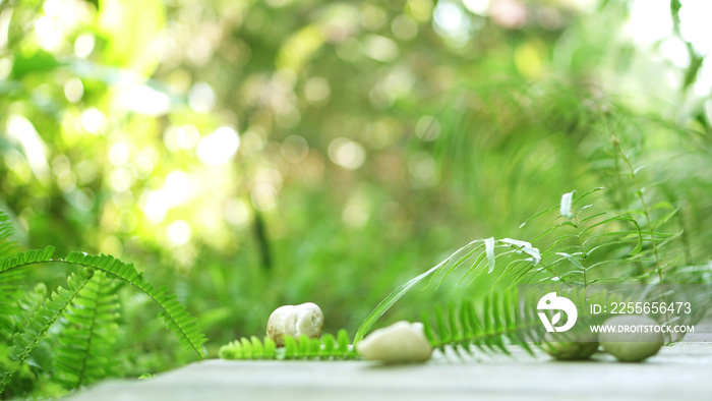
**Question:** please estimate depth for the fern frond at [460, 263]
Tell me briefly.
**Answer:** 701 mm from the camera.

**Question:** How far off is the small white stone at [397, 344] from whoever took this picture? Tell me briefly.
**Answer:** About 615 mm from the camera.

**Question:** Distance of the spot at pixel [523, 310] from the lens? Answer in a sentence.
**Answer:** The camera is 655 mm from the spot at pixel [523, 310].

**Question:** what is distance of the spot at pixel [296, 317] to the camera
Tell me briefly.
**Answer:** 729 mm.

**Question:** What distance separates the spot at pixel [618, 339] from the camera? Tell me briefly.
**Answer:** Depth: 635 mm.

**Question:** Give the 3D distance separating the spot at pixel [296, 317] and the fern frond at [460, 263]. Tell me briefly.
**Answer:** 158 mm

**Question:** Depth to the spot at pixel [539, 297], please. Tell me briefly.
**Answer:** 649 mm, roughly.

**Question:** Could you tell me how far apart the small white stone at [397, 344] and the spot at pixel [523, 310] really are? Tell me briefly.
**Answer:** Straight line: 115 mm.

